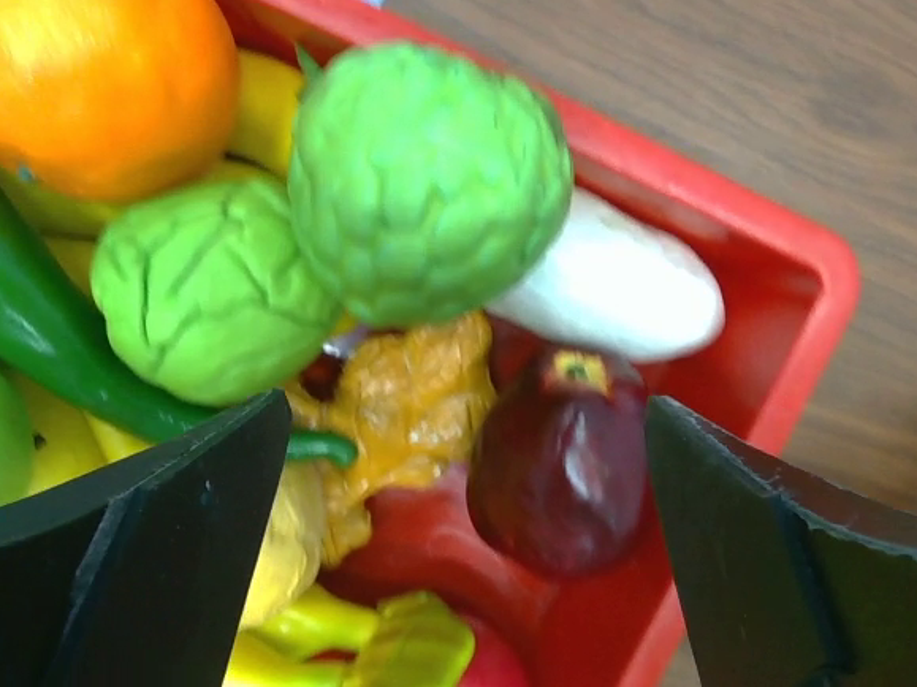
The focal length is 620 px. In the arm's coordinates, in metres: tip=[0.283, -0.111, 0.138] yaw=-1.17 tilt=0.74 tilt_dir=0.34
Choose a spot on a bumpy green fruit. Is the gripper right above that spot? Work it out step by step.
Bumpy green fruit: pixel (429, 184)
Spot straight below the gripper: (459, 349)
Offset right in the picture ≈ -0.007 m
Offset up in the picture ≈ 0.054 m
Picture right, in the arm's axes = (cos(yaw), sin(yaw)) = (cos(-1.17), sin(-1.17)) = (0.390, -0.921)
Picture up, in the arm's axes = (-sin(yaw), cos(yaw)) = (0.921, 0.390)
Move = offset right × picture right + offset up × picture up = -0.007 × (0.390, -0.921) + 0.054 × (0.921, 0.390) = (0.047, 0.028) m
Target = tip + move = (0.283, -0.111) + (0.047, 0.028) = (0.330, -0.083) m
Length of the move = √(0.047² + 0.028²) = 0.055 m
Lined up (within 0.02 m)? 0.055 ≥ 0.02, so no
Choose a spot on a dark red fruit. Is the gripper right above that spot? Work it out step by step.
Dark red fruit: pixel (556, 488)
Spot straight below the gripper: (459, 349)
Offset right in the picture ≈ 0.031 m
Offset up in the picture ≈ -0.038 m
Picture right, in the arm's axes = (cos(yaw), sin(yaw)) = (cos(-1.17), sin(-1.17)) = (0.390, -0.921)
Picture up, in the arm's axes = (-sin(yaw), cos(yaw)) = (0.921, 0.390)
Move = offset right × picture right + offset up × picture up = 0.031 × (0.390, -0.921) + (-0.038) × (0.921, 0.390) = (-0.023, -0.043) m
Target = tip + move = (0.283, -0.111) + (-0.023, -0.043) = (0.260, -0.154) m
Length of the move = √((-0.023)² + (-0.043)²) = 0.049 m
Lined up (within 0.02 m)? 0.049 ≥ 0.02, so no
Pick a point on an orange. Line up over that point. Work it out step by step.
Orange: pixel (110, 54)
Spot straight below the gripper: (459, 349)
Offset right in the picture ≈ -0.084 m
Offset up in the picture ≈ 0.086 m
Picture right, in the arm's axes = (cos(yaw), sin(yaw)) = (cos(-1.17), sin(-1.17)) = (0.390, -0.921)
Picture up, in the arm's axes = (-sin(yaw), cos(yaw)) = (0.921, 0.390)
Move = offset right × picture right + offset up × picture up = -0.084 × (0.390, -0.921) + 0.086 × (0.921, 0.390) = (0.046, 0.111) m
Target = tip + move = (0.283, -0.111) + (0.046, 0.111) = (0.329, 0.000) m
Length of the move = √(0.046² + 0.111²) = 0.120 m
Lined up to begin with (within 0.02 m)? 0.120 ≥ 0.02, so no
